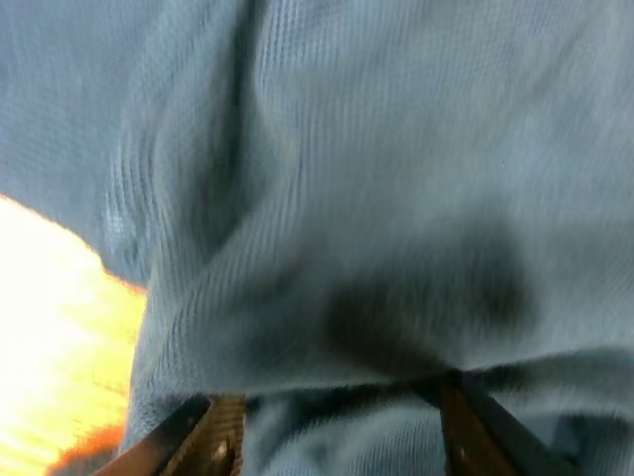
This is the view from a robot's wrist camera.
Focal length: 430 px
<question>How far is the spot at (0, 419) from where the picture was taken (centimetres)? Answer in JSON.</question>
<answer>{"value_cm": 10.4}</answer>
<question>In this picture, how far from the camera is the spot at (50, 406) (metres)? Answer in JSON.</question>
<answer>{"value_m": 0.105}</answer>
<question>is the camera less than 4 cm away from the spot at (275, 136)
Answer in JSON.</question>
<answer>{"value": false}</answer>
